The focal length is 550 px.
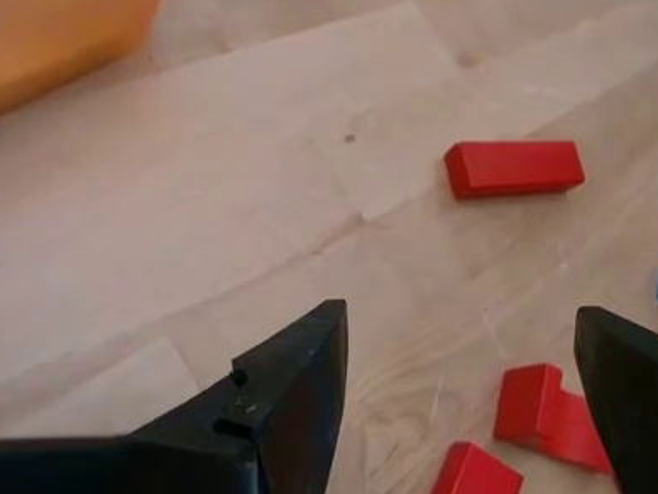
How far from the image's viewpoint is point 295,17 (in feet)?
0.871

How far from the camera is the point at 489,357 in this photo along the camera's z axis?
0.798 ft

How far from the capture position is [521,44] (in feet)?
1.029

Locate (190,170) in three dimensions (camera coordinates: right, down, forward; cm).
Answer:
(-5.4, -3.1, 22.7)

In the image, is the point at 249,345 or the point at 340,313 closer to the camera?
the point at 340,313

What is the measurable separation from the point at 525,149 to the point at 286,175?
0.122 metres

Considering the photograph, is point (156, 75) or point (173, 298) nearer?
point (173, 298)

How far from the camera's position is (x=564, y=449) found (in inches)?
8.84

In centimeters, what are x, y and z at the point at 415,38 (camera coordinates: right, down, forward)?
(4.6, -11.1, 28.7)

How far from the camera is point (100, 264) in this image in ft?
0.678

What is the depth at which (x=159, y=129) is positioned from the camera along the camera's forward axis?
0.228m

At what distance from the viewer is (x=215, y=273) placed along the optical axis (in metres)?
0.218

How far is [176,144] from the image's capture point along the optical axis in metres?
0.229

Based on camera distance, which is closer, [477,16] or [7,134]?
[7,134]

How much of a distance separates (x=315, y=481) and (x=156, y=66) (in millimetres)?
198

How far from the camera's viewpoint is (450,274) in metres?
0.250

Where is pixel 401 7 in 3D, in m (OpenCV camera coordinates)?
(0.040, -0.129, 0.290)

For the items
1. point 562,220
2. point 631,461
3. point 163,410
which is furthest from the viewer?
point 562,220

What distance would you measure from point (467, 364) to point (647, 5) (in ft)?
1.059

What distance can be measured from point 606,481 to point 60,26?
0.939ft

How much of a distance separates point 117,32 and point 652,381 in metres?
0.210

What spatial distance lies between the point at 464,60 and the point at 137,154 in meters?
0.177

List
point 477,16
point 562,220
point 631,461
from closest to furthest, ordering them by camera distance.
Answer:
point 631,461 < point 562,220 < point 477,16
